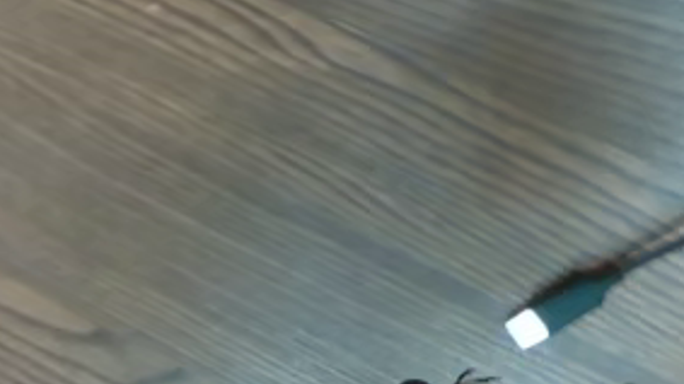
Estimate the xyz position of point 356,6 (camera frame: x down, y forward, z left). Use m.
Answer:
(-0.071, 0.298, -0.006)

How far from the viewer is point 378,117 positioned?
11.98 inches

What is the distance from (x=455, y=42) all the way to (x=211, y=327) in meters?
0.159

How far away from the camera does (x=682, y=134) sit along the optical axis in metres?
0.271

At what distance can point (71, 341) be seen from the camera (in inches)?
14.52

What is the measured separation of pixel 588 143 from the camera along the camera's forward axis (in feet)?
0.926

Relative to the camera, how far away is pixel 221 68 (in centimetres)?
31.9

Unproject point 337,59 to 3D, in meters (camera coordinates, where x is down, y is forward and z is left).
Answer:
(-0.052, 0.304, 0.001)

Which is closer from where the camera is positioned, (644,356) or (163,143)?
(644,356)

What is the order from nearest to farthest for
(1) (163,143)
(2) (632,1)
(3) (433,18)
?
(2) (632,1)
(3) (433,18)
(1) (163,143)

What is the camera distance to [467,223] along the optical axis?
0.303 m

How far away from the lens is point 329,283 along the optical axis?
326 mm

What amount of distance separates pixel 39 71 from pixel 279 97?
0.345 ft

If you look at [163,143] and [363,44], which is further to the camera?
[163,143]

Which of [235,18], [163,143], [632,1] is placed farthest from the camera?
[163,143]

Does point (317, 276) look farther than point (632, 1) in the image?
Yes

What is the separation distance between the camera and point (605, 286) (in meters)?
0.291

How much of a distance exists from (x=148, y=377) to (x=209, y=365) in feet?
0.098

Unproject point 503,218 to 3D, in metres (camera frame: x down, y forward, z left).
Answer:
(0.010, 0.298, -0.063)

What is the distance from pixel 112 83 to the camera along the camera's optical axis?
335mm

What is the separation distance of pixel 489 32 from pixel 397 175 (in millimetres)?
66

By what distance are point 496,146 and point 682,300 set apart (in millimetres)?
91

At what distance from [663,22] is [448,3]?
79mm
